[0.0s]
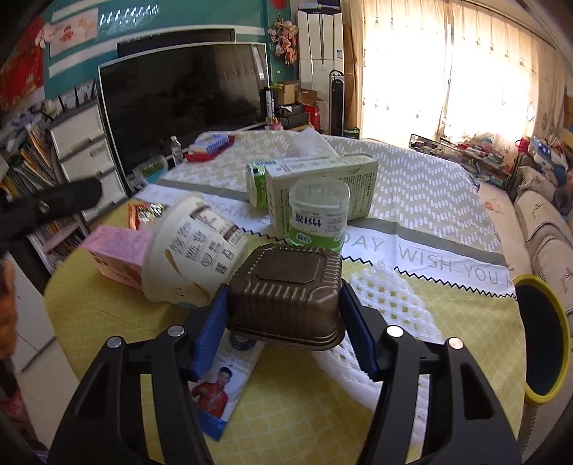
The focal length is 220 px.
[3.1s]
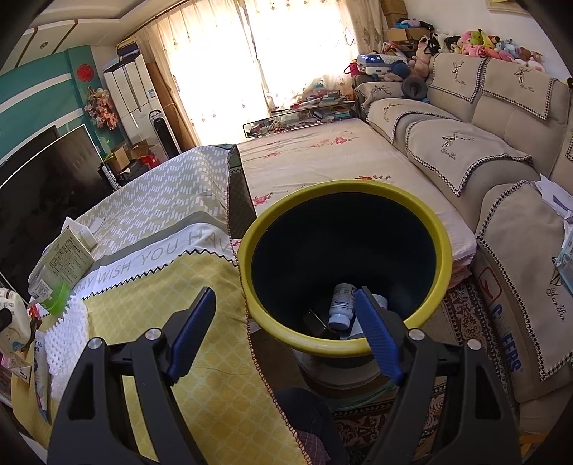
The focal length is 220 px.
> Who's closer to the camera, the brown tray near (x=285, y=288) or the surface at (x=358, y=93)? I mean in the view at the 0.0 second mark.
brown tray near (x=285, y=288)
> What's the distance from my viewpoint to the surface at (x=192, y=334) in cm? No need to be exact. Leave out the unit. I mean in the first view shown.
7
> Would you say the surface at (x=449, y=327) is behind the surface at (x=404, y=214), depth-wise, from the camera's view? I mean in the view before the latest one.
no
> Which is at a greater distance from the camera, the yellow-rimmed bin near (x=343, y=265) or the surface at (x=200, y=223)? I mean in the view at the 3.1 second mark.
yellow-rimmed bin near (x=343, y=265)
